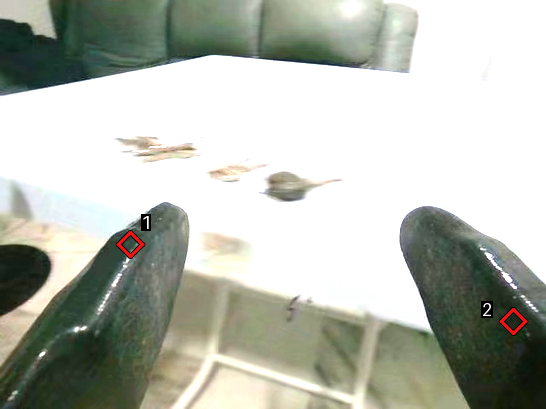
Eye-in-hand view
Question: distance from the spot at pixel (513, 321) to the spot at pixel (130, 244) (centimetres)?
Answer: 7.3

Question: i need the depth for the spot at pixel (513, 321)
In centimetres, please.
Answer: 6.0

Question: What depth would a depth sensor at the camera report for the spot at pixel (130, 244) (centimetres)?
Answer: 7.1

